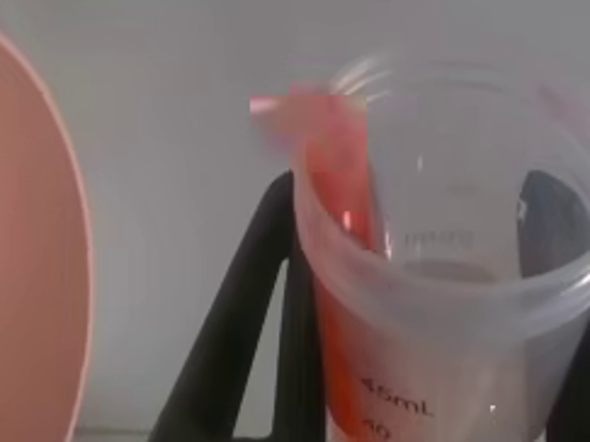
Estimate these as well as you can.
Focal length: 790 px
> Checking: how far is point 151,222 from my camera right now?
33.4 centimetres
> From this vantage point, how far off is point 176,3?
28.1 centimetres
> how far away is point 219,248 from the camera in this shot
33.6 centimetres
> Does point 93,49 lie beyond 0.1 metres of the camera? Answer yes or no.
yes
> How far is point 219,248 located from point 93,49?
9.4 centimetres
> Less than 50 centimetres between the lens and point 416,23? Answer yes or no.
yes
